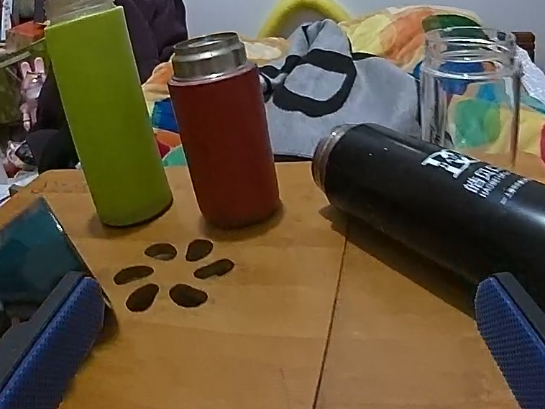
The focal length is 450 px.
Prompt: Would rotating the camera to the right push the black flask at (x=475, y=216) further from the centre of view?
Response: no

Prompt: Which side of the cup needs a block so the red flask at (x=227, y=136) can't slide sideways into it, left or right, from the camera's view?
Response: right

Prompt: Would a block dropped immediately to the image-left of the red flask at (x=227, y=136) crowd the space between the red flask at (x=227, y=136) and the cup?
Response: yes

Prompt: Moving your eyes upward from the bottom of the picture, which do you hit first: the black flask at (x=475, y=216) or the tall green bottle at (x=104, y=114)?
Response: the black flask

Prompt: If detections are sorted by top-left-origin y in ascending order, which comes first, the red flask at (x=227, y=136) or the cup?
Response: the red flask

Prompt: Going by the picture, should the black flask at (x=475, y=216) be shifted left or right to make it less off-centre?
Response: left

